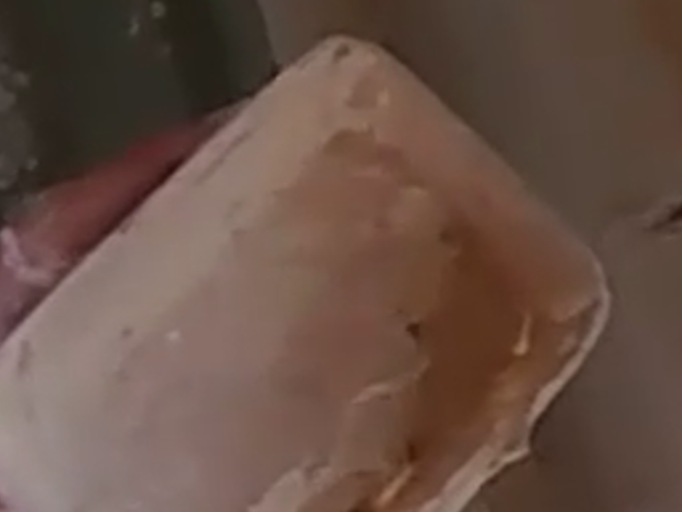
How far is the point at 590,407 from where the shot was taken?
2.662 ft

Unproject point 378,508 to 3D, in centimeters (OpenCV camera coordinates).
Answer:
(1.0, 7.0, 48.1)

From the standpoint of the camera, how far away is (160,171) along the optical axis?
0.460 m

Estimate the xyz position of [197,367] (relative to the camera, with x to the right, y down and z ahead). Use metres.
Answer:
(-0.041, 0.032, 0.487)

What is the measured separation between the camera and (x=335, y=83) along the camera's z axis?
19.45 inches

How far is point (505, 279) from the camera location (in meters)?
0.507

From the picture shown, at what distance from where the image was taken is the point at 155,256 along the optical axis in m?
0.478

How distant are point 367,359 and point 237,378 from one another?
1.48 inches

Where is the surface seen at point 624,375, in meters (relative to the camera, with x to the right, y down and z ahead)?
(0.129, 0.055, 0.809)

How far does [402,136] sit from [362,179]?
0.055ft

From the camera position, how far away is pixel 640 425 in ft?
2.640

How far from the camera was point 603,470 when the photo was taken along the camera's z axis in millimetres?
807

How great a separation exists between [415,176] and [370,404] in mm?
68

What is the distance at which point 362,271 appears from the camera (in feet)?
1.647

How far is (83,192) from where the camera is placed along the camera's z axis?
1.523ft
